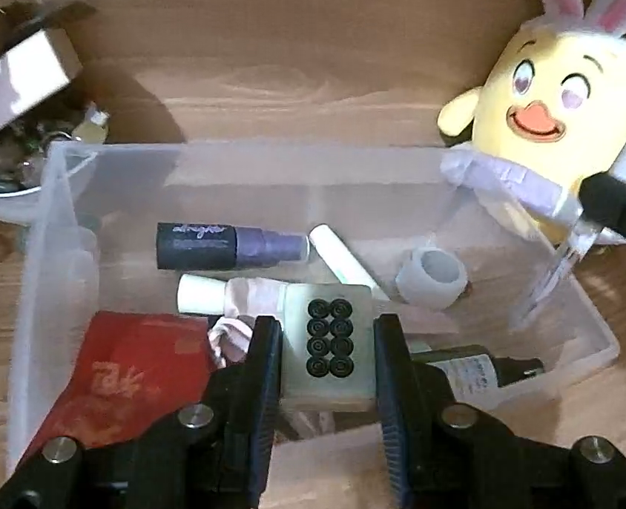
Looking through the camera, the spot at pixel (x=199, y=348) is about 0.182 meters away.
Of the two, the spot at pixel (x=472, y=314) and the spot at pixel (x=307, y=496), the farther is the spot at pixel (x=472, y=314).
Ranking the spot at pixel (x=154, y=135) and the spot at pixel (x=243, y=410) by depth, the farther comes out as the spot at pixel (x=154, y=135).
Measured in 3D, the distance from the spot at pixel (x=144, y=109) to the spot at pixel (x=199, y=348) is 0.204 meters.
The spot at pixel (x=144, y=109) lies at roughly 0.305 meters from the camera.
